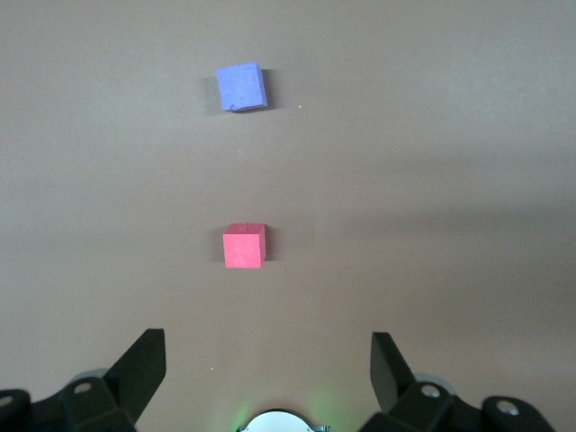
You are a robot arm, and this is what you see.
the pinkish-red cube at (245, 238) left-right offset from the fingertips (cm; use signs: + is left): +6
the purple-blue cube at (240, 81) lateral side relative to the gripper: left
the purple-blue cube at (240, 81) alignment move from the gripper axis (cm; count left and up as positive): [+6, +23]
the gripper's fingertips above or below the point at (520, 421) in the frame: above
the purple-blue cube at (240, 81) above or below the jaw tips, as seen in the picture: above
